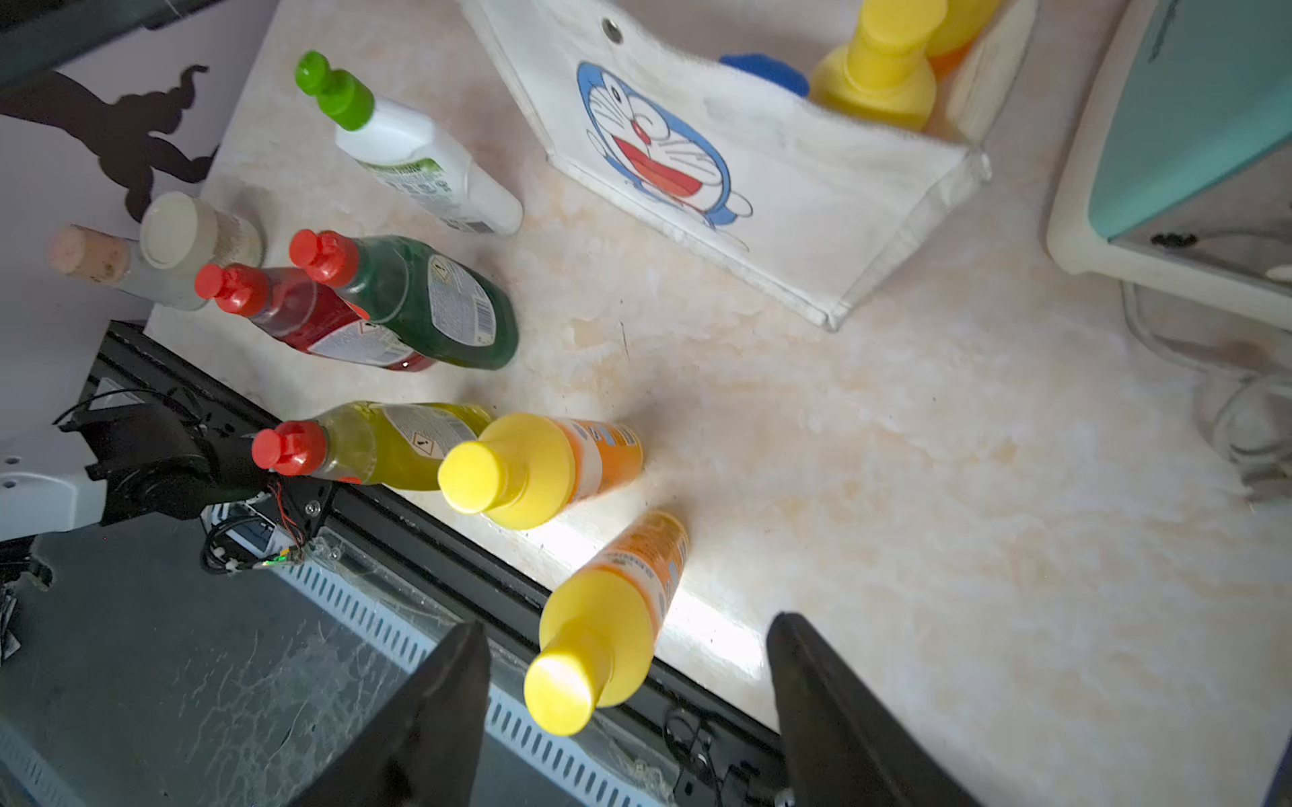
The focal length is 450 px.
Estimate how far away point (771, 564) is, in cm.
37.9
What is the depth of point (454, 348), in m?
0.363
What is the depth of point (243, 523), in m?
0.505
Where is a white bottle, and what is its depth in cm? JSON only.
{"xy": [387, 136], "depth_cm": 31.8}
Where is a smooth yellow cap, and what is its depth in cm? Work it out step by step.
Pixel: (473, 469)
Edge pixels: (447, 501), (496, 452)
Size in the image = √((496 − 447)² + (501 − 452)²) = 69 px
Real size ≈ 2.7 cm
Distance from the camera = focal length × real size ÷ size in the image = 450 × 2.7 ÷ 69 = 17.6 cm
